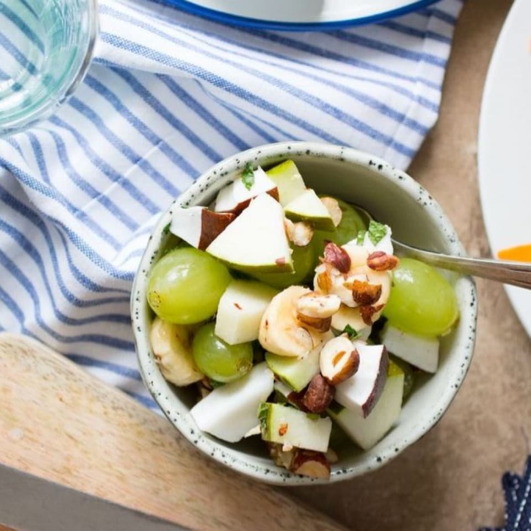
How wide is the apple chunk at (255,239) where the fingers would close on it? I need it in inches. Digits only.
0.8

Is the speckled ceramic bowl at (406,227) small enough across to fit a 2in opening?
no

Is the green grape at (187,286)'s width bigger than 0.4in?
yes

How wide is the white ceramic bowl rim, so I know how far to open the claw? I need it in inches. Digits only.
4.1

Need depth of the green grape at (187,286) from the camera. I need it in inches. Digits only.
17.1

